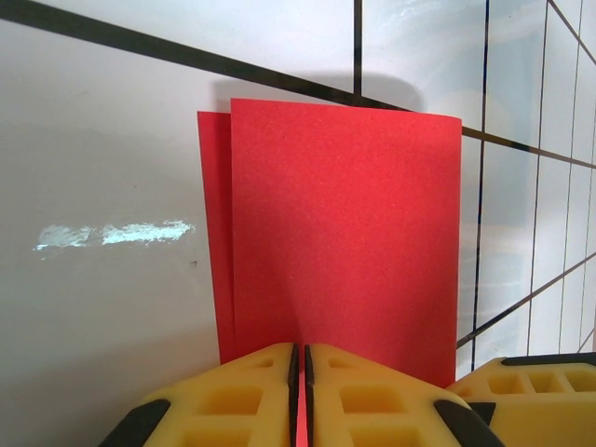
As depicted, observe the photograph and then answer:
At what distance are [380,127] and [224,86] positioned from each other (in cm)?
4.5

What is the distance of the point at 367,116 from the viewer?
9.9cm

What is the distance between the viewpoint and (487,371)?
0.429 feet

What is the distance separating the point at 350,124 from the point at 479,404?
0.097 m

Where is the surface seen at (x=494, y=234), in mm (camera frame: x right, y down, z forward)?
(108, 5, 199)

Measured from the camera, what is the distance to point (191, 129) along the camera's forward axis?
76 millimetres

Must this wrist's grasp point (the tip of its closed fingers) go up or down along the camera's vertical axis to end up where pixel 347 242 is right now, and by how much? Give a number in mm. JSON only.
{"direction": "up", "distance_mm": 30}

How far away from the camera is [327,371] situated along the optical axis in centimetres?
7.4

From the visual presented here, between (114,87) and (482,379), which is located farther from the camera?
(482,379)

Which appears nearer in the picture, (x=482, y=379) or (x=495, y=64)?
(x=482, y=379)

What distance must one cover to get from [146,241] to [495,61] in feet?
0.638

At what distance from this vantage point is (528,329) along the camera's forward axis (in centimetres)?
25.9

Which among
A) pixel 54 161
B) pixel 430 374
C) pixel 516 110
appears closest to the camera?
pixel 54 161

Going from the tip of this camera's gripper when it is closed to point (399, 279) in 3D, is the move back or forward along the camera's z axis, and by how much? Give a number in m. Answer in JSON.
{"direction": "forward", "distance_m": 0.019}

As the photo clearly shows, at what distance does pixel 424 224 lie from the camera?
11.6 cm

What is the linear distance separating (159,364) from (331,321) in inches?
1.79

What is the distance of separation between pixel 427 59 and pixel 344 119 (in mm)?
68

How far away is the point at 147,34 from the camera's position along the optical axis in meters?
0.069

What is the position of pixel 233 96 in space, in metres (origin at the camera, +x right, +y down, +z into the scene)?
(-0.014, -0.029, 0.082)

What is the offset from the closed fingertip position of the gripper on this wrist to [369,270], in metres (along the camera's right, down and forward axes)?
(0.020, -0.021, 0.012)

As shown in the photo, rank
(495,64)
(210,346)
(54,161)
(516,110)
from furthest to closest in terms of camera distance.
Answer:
(516,110) > (495,64) > (210,346) > (54,161)

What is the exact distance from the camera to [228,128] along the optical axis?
0.269 ft

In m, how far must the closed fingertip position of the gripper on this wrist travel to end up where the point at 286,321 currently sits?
0.011

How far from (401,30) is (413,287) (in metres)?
0.088

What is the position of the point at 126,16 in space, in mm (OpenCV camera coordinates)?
(-31, -38, 66)

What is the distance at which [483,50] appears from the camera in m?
0.175

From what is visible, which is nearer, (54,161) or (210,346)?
(54,161)
